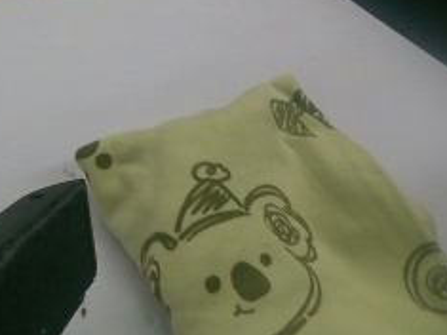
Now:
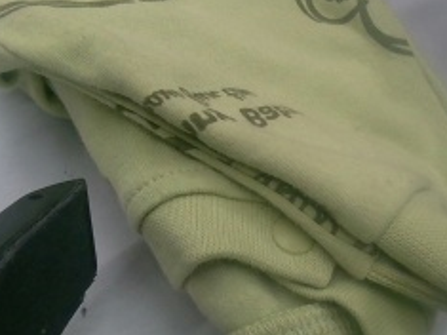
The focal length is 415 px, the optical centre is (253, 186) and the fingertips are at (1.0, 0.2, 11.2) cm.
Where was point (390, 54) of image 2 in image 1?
out of view
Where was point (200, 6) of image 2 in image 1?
[342, 306]
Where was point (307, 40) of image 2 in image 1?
[419, 333]
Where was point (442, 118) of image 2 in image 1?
out of view
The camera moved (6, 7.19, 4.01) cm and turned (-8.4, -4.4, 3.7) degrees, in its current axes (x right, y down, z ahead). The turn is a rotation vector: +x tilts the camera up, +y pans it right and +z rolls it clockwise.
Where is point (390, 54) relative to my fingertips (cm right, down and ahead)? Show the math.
In image 1: out of view, so can't triangulate
Depth by eye ≈ 12.4 cm
Right of the camera = (x - centre x) · depth / focal length = (390 - 253) · 12.4 / 415 = 4.1 cm
Down from the camera = (y - centre y) · depth / focal length = (54 - 186) · 12.4 / 415 = -3.9 cm
From the fingertips = (right, down, depth) - fingertips = (4.1, -3.9, 12.4) - (1.0, 0.2, 11.2) = (3.1, -4.1, 1.2) cm
Between the fingers? no
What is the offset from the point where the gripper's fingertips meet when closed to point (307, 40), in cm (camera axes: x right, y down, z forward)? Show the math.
In image 1: (419, 333)
Lens distortion: small
With the camera's turn undone = (419, 333) rotated by (8.4, 4.4, -3.7) degrees = (457, 259)
Parallax in y = 259 - 40 = 219 px
Pixels from centre = 259 - 186 = 73 px
Depth = (focal length · move down - pixels from centre · move ahead) / parallax = (415 · 7.19 - 73 · 4.01) / 219 = (2983.85 - 292.73) / 219 = 2691.12 / 219 = 12.3 cm
Right of the camera = (x - centre x) · depth / focal length = (307 - 253) · 12.3 / 415 = 1.6 cm
Down from the camera = (y - centre y) · depth / focal length = (40 - 186) · 12.3 / 415 = -4.3 cm
From the fingertips = (right, down, depth) - fingertips = (1.6, -4.3, 12.3) - (1.0, 0.2, 11.2) = (0.6, -4.5, 1.1) cm
Between the fingers? no
